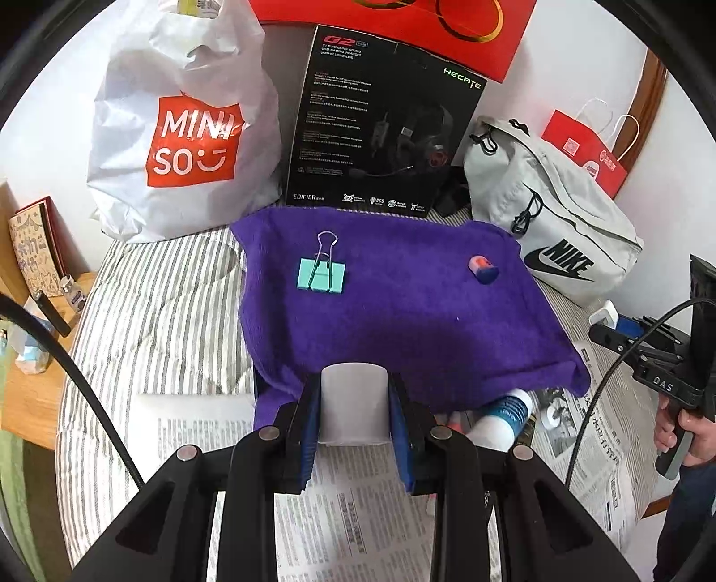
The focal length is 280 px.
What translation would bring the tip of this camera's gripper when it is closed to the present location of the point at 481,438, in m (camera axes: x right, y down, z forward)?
(0.090, 0.055, 0.032)

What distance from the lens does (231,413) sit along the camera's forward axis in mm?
171

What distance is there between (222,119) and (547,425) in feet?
1.291

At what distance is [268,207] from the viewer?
0.324 meters

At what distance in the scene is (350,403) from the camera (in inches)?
3.84

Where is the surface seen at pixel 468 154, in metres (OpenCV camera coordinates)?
(0.181, -0.246, 0.354)

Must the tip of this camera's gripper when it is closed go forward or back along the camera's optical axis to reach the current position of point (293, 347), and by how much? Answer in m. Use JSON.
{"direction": "forward", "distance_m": 0.081}

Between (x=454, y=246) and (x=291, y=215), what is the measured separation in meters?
0.203

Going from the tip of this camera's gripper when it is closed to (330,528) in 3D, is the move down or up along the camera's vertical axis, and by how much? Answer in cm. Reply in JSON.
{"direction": "down", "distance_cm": 10.8}

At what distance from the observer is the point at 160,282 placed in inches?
8.71

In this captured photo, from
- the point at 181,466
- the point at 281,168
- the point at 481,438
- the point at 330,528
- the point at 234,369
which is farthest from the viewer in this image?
the point at 281,168

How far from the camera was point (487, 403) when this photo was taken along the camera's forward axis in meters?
0.204

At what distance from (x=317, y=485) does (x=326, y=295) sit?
0.529 ft

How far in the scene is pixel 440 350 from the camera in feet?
0.793

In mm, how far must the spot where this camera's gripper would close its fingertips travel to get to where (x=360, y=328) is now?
108

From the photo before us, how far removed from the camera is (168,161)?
0.171 m

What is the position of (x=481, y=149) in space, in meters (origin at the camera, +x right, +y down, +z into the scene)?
(0.195, -0.246, 0.332)

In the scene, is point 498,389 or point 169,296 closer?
point 498,389

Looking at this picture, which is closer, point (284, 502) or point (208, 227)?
point (284, 502)

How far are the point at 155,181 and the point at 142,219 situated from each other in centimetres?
5.8

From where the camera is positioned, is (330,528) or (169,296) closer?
(330,528)

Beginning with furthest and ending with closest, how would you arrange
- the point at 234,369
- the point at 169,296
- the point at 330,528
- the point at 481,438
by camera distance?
1. the point at 169,296
2. the point at 234,369
3. the point at 481,438
4. the point at 330,528

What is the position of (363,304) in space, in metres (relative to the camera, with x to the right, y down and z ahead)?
(0.009, -0.006, 0.254)

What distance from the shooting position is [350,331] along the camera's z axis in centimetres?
23.3

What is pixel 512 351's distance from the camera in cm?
26.2

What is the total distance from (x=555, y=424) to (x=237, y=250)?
14.61 inches
